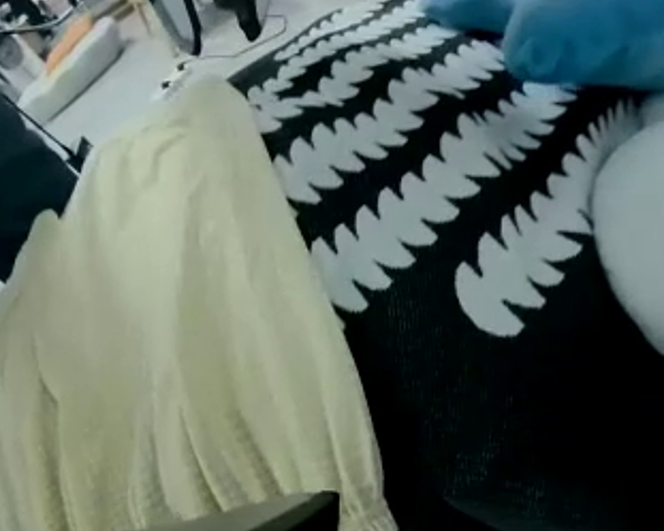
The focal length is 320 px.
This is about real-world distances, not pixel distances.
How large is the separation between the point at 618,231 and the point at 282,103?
0.254 m

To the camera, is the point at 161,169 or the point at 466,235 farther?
the point at 161,169

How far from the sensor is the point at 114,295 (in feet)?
0.753

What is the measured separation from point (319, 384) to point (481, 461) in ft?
0.281

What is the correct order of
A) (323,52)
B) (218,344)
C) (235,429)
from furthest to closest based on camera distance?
(323,52) → (218,344) → (235,429)

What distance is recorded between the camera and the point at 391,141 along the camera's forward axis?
0.214m

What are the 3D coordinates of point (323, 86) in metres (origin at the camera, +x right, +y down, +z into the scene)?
(-0.010, -0.150, 0.265)

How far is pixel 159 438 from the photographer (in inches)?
6.44

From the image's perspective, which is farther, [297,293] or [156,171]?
[156,171]

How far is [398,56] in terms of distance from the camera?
0.866ft

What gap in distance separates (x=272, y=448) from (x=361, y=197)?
0.152 m

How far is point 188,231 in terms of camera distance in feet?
0.741

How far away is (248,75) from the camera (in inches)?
13.40

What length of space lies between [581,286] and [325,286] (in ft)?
0.443

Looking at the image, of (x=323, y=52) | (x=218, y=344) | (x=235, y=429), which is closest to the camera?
(x=235, y=429)

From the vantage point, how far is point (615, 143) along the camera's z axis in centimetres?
16.2

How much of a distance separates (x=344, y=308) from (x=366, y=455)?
0.077 m

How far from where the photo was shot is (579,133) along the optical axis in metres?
0.176

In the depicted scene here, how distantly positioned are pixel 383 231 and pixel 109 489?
228 mm

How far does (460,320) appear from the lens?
15.0cm

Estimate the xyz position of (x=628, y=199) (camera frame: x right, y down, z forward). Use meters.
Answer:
(0.148, -0.042, 0.127)

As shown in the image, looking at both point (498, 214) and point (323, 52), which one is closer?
point (498, 214)

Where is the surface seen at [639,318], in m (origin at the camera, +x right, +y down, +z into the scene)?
(0.140, 0.018, 0.107)
